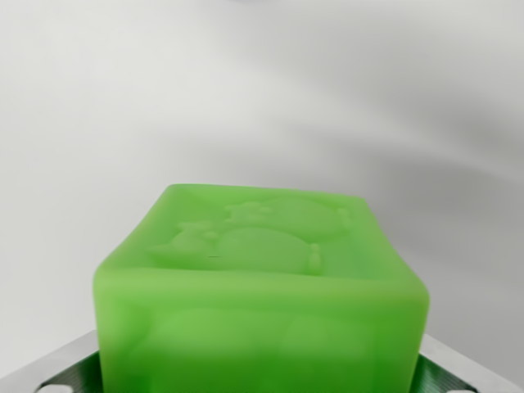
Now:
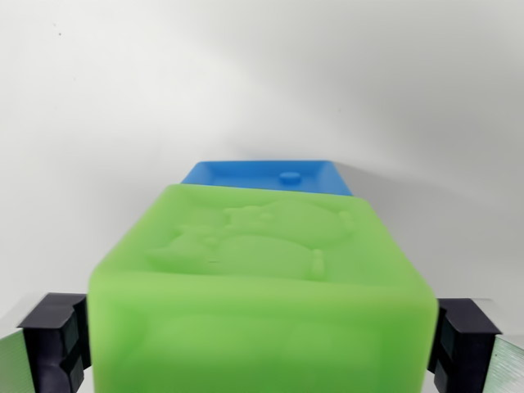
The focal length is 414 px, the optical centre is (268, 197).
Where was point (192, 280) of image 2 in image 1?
moved
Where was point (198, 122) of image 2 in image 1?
out of view
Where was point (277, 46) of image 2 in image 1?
out of view
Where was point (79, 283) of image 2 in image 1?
[104, 10]
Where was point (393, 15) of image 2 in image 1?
out of view
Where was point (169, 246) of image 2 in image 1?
moved
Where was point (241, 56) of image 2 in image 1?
out of view
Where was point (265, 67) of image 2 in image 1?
out of view
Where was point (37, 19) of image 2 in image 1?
out of view
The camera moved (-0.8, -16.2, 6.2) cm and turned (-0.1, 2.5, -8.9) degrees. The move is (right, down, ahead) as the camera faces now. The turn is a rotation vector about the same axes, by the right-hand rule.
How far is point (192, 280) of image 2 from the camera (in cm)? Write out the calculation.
In image 1: it moved, so can't triangulate
Estimated depth ≈ 6.9 cm
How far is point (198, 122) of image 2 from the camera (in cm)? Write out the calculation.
In image 1: out of view, so can't triangulate
Estimated depth ≈ 16.1 cm
